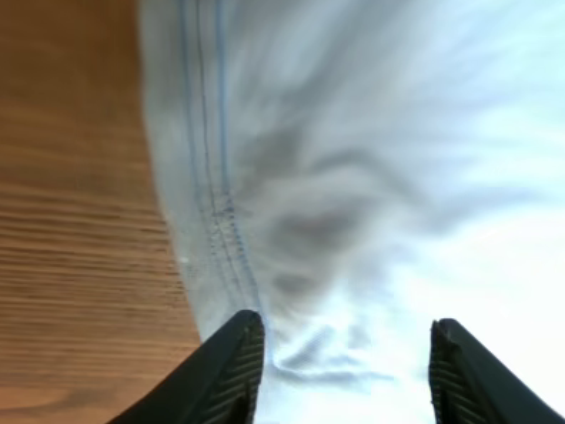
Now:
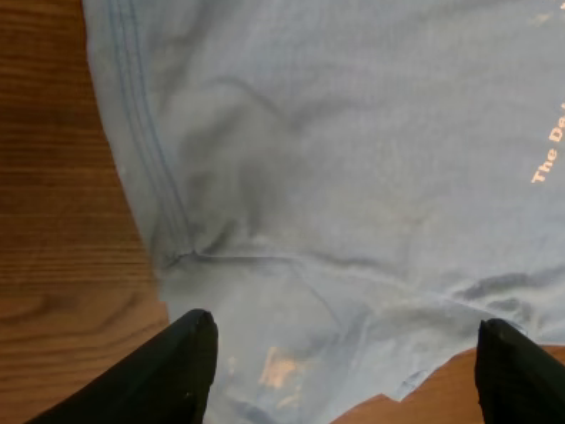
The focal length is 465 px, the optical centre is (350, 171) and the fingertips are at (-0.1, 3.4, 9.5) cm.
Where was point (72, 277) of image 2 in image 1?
[108, 372]
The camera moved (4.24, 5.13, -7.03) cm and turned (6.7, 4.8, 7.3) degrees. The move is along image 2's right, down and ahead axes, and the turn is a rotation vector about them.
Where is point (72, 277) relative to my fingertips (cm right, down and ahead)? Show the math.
In image 1: (108, 372)
Lens distortion: small
Without the rotation = (108, 372) rotated by (-6.7, -4.8, -7.3) degrees = (73, 488)
Disparity in y = 488 − 277 = 211 px
Pixels from centre = 488 − 171 = 317 px
Depth = (focal length × move down − pixels from centre × move ahead) / disparity = (465 × 5.13 − 317 × (-7.03)) / 211 = (2385.45 − (-2228.51)) / 211 = 4613.96 / 211 = 21.9 cm
Right of the camera ≈ -13.2 cm
Down from the camera ≈ 5.1 cm
Offset = (right, down, depth) − fingertips = (-13.2, 5.1, 21.9) − (-0.1, 3.4, 9.5) = (-13.1, 1.7, 12.4) cm
Between the fingers? no
